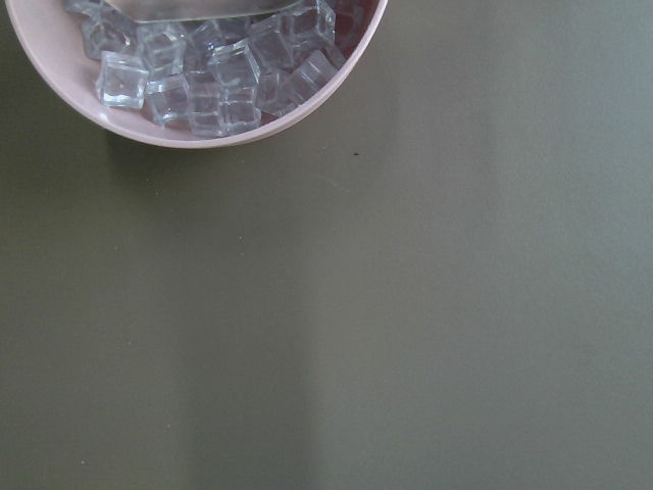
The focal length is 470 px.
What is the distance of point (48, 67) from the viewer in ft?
0.801

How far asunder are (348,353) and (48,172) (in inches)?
9.96

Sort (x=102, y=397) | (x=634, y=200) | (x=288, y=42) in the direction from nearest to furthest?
(x=288, y=42), (x=634, y=200), (x=102, y=397)

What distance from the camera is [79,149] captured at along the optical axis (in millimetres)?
340

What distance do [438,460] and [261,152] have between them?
0.811ft

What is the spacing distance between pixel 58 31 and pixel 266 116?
4.92 inches

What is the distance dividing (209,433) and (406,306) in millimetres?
168

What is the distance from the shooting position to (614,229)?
1.028 ft

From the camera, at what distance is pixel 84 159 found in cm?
34.0

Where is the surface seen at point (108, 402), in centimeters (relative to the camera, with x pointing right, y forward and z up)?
(-16.0, 34.4, -11.6)

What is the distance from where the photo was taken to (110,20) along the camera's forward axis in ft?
0.896

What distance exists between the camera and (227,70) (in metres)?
0.272

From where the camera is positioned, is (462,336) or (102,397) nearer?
(462,336)

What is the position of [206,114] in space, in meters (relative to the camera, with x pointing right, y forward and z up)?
(-0.072, 0.281, 0.077)

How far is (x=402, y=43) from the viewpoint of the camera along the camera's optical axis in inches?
12.62

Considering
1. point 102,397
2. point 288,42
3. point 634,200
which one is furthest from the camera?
point 102,397

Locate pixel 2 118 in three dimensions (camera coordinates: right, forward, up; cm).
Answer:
(-23.8, 34.4, 9.1)

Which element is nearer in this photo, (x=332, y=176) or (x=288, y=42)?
(x=288, y=42)

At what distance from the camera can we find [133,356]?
34.2 centimetres

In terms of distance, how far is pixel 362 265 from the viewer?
0.327 m

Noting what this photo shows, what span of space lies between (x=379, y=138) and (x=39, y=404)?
0.315 meters

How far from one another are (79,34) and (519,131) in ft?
0.930

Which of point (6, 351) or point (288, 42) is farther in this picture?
point (6, 351)
